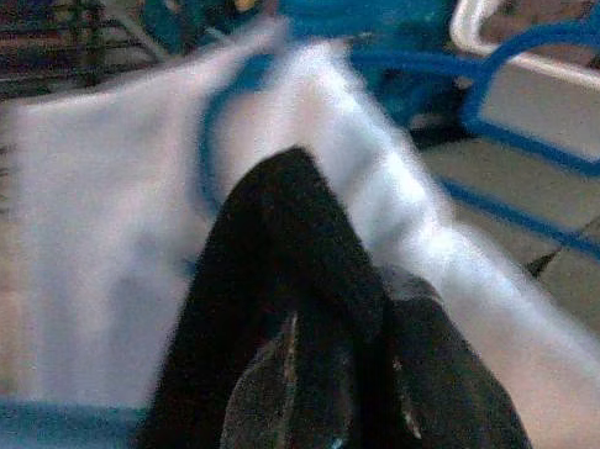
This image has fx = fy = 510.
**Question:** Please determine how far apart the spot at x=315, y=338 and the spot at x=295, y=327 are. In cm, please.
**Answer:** Estimated: 0.3 cm.

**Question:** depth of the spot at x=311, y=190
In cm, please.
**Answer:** The depth is 7.2 cm.

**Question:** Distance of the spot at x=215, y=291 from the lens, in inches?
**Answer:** It's 3.5 in away.

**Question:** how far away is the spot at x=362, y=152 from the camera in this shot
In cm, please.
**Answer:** It's 11.4 cm away.

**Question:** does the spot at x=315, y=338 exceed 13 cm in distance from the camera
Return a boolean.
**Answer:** false

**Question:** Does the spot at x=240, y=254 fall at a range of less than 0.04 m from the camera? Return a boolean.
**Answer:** false

